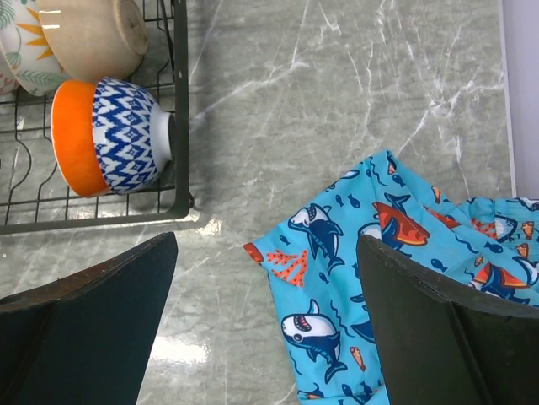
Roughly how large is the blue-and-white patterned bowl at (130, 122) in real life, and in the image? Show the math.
Actual size ≈ 10.3 cm
Edges: (129, 82), (134, 190)
Size in the image = √((134 - 129)² + (190 - 82)²) = 108 px
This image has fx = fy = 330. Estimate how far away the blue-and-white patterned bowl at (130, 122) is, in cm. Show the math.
Depth = focal length × actual size / size in the image = 330 × 10.3 / 108 = 31.5 cm
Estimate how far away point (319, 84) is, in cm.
40.8
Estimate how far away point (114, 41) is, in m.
0.331
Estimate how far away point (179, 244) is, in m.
0.382
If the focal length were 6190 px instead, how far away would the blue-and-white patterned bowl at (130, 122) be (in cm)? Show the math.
Depth = focal length × actual size / size in the image = 6190 × 10.3 / 108 = 590.3 cm
